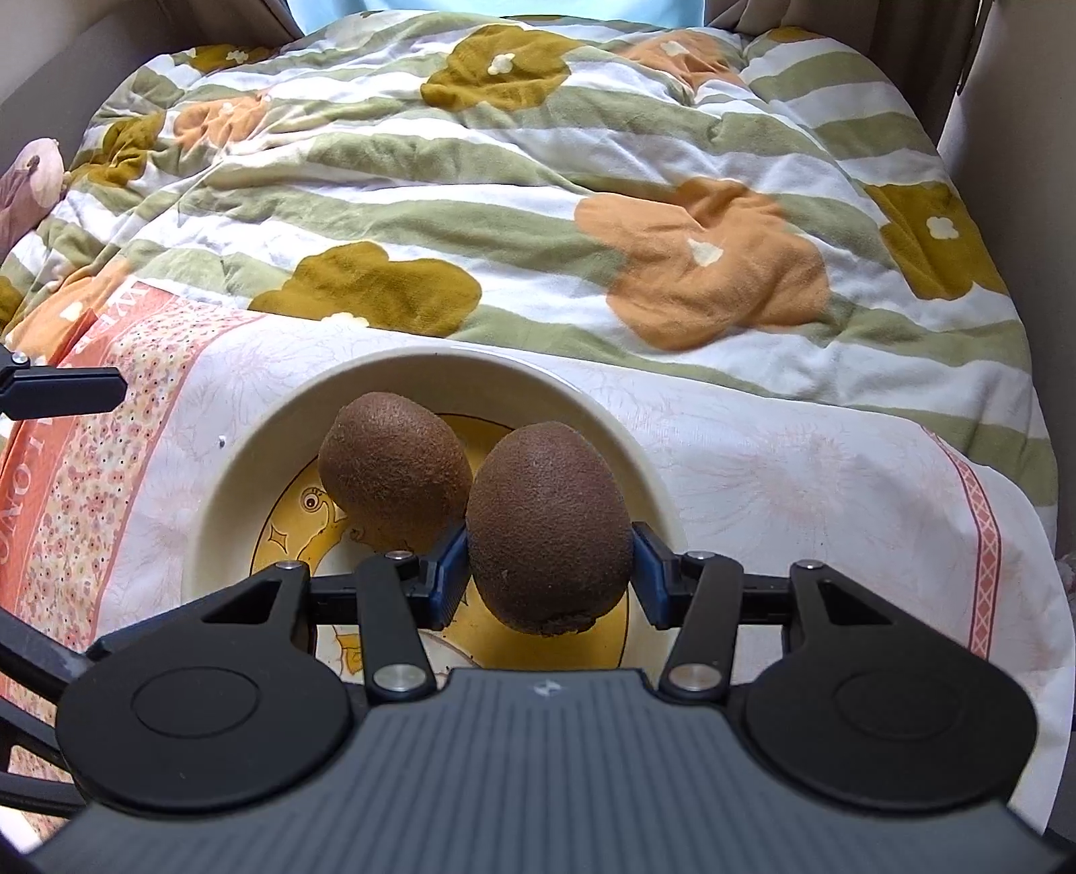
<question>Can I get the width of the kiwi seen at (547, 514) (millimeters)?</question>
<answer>42 mm</answer>
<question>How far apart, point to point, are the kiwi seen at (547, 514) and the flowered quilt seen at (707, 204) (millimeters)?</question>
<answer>535 mm</answer>
